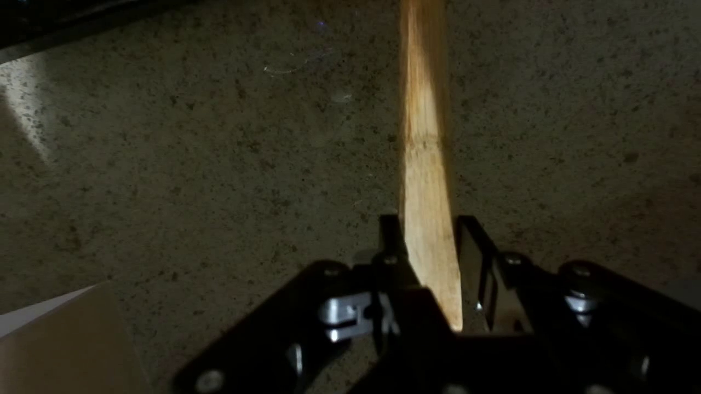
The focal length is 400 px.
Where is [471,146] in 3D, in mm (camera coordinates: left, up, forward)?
(-143, 62, 488)

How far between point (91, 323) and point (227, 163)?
0.230 metres

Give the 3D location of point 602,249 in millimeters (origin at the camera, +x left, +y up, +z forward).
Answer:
(-317, -65, 512)

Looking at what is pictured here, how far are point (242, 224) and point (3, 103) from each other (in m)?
0.296

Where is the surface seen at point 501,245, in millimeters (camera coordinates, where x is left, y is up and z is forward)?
(-185, -59, 504)

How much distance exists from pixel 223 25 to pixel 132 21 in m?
0.091

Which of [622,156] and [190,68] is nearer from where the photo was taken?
[190,68]

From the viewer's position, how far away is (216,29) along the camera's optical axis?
45.4cm

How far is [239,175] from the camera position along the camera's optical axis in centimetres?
47.5

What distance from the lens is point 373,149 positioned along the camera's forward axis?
48.1cm

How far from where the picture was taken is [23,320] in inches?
15.63

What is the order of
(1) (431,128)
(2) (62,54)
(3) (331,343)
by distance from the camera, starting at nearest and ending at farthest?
(3) (331,343) < (1) (431,128) < (2) (62,54)

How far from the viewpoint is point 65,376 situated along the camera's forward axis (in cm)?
39.3

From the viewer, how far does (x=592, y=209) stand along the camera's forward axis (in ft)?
1.659

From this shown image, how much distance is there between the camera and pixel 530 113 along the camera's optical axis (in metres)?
0.488

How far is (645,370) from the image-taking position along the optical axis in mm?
102

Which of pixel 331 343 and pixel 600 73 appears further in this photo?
pixel 600 73

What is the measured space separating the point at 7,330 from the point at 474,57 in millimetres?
558

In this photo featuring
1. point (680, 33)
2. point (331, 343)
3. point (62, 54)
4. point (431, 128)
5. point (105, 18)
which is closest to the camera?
point (331, 343)

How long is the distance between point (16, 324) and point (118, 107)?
0.796ft

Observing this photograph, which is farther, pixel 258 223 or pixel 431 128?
pixel 258 223

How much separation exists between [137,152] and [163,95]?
2.89 inches

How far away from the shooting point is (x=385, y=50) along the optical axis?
1.538ft
